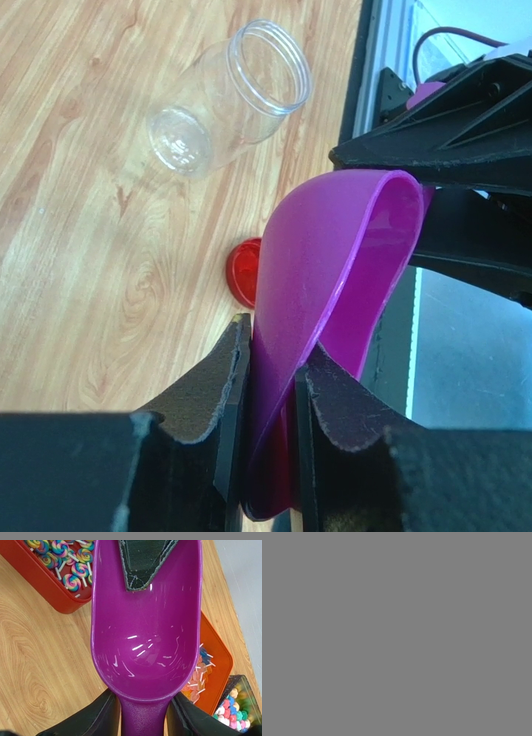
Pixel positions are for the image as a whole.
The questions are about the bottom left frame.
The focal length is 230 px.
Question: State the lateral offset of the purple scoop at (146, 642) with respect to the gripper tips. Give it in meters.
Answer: Right by 0.003 metres

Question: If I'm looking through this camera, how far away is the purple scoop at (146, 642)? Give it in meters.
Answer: 0.129 metres

